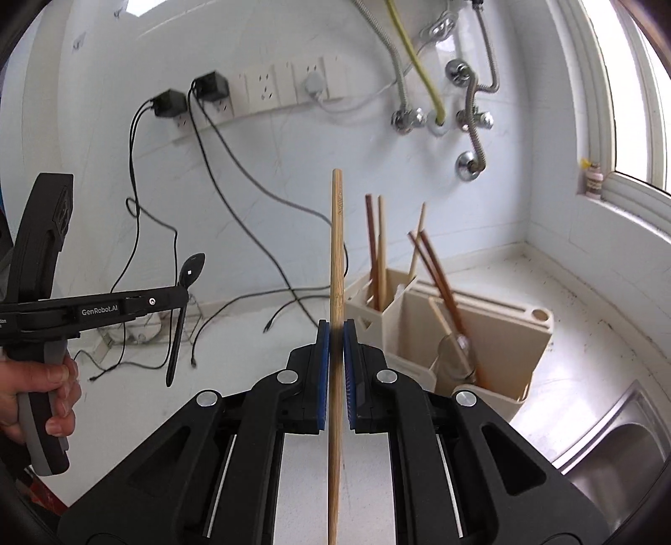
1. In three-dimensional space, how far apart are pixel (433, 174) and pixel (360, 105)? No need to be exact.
approx. 20 cm
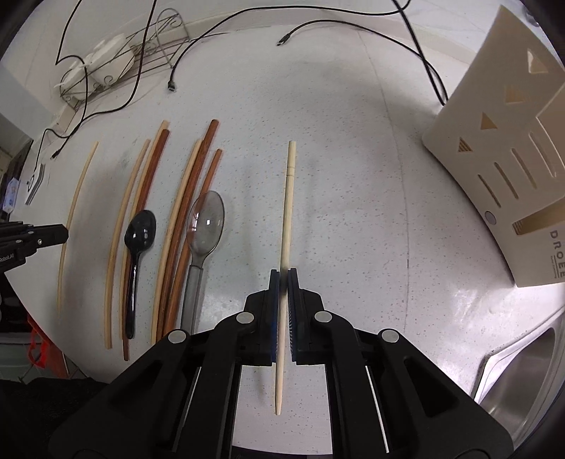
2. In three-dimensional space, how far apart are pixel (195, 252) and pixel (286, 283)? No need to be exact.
approx. 8 cm
